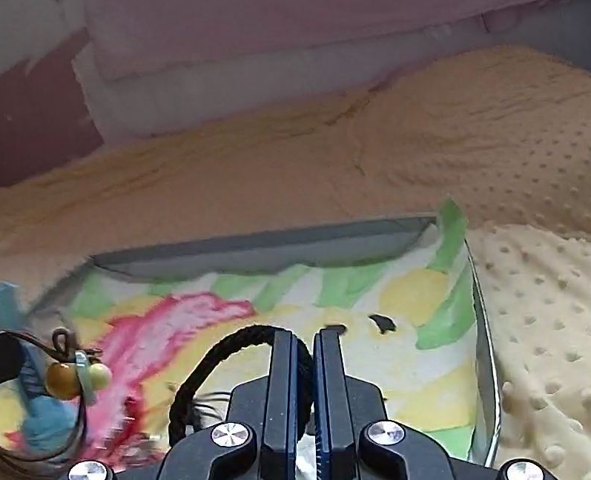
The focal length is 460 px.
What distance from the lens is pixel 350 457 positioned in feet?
0.250

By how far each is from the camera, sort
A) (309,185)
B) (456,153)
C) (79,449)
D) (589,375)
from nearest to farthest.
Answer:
(589,375), (79,449), (456,153), (309,185)

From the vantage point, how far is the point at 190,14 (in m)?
0.978

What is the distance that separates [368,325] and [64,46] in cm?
121.7

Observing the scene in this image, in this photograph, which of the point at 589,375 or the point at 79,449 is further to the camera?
the point at 79,449

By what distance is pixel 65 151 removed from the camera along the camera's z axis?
1.239 metres

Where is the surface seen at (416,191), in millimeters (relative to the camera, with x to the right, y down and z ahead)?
(148, -59, 543)

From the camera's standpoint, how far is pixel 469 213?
17.32 inches

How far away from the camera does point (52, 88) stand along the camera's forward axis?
115.1 cm

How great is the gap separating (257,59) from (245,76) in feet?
0.174

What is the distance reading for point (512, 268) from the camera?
11.54 inches

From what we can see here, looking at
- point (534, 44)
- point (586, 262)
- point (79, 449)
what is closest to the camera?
point (79, 449)

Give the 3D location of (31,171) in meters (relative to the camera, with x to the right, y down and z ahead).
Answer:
(-0.861, -0.220, 1.297)

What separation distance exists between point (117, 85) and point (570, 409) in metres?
1.226

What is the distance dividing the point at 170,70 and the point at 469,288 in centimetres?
102.4

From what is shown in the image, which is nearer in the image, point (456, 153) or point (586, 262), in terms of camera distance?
point (586, 262)

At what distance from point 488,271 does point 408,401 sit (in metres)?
0.128

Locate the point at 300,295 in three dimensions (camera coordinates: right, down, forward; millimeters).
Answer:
(4, 41, 333)

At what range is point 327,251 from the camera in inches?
14.66

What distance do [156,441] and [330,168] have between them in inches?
22.97

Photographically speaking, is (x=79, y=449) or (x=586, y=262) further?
(x=586, y=262)

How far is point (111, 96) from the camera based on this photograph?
44.55 inches

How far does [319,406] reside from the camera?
0.090 metres
